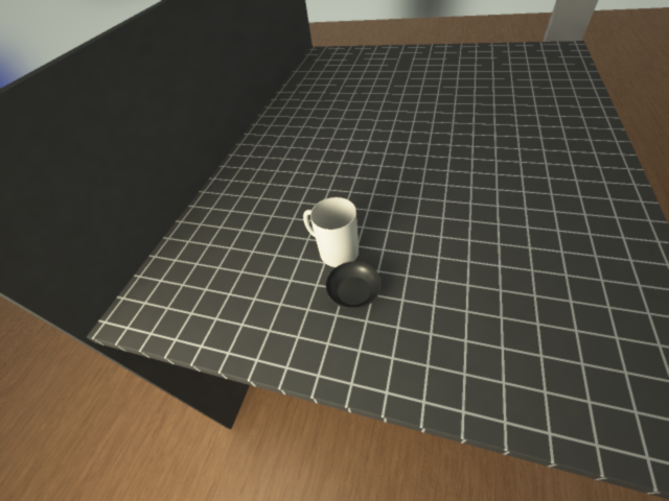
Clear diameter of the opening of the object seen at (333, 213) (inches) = 3.5
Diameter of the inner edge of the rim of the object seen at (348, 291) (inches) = 4.2
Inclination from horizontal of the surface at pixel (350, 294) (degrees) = 0
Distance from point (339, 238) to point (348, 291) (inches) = 4.4
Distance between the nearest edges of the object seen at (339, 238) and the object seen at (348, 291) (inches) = 0.5
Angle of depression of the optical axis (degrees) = 50
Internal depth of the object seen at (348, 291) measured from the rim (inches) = 1.0
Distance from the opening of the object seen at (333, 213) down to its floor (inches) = 4.6
